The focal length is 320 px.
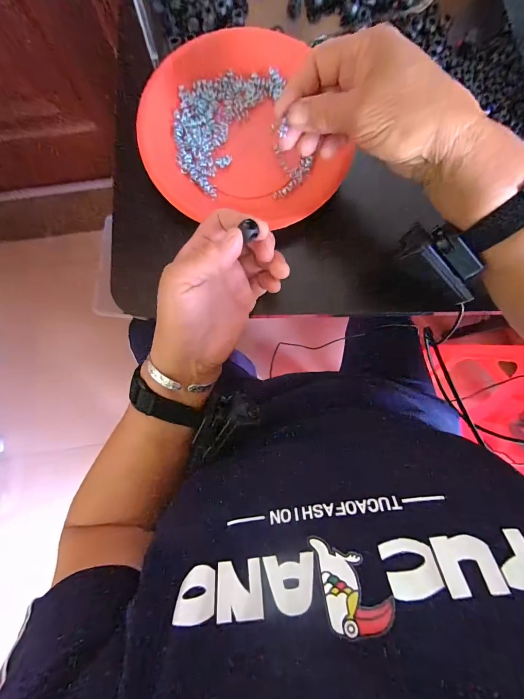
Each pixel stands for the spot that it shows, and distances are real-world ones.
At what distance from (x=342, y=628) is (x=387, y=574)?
0.033 metres

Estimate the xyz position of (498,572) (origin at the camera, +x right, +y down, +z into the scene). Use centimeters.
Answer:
(11.3, 10.6, 15.1)

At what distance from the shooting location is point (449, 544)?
163 mm

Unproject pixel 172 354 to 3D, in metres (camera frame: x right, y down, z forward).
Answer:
(-0.068, 0.004, 0.242)

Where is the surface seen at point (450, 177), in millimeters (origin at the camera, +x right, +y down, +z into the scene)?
(124, -114, 210)

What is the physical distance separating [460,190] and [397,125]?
60 millimetres

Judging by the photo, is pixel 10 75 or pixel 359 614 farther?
pixel 10 75

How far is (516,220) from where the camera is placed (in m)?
0.207

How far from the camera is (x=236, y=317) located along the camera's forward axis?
0.264 m

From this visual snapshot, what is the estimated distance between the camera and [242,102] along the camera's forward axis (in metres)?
0.313

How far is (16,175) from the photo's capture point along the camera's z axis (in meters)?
1.088

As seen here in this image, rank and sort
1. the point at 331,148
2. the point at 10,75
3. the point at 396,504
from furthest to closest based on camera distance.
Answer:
the point at 10,75 → the point at 331,148 → the point at 396,504

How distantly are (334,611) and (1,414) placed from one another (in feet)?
4.915

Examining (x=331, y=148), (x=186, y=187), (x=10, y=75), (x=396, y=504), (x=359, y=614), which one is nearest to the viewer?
(x=359, y=614)

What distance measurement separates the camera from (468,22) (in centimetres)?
33.1

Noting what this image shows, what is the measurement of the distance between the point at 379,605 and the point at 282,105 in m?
0.317

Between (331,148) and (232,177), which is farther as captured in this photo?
(232,177)

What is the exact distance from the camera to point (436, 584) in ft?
0.505

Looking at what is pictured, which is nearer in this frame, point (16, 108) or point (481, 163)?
point (481, 163)

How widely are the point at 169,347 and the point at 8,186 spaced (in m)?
1.301

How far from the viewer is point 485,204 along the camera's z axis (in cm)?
20.9

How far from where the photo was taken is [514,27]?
0.330 metres

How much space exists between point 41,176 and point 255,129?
3.919ft
